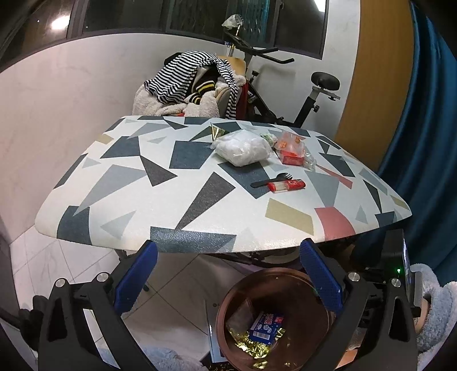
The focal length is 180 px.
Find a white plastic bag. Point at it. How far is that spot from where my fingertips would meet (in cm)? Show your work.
Where the fingertips would meet: at (226, 235), depth ≈ 13.1 cm
White plastic bag: at (242, 147), depth ≈ 35.2 cm
Forward = object depth − fingertip depth = 35.2 − 13.1 = 22.1 cm
Right of the fingertips ≈ 3.1 cm
Down from the fingertips ≈ -12.2 cm
Distance = √(forward² + right² + down²) = √(22.1² + 3.1² + (-12.2)²) = 25.4 cm
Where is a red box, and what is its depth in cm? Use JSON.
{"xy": [288, 157], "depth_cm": 41.3}
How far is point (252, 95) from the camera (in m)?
1.202
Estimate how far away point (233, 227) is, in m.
0.248
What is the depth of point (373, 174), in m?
0.486
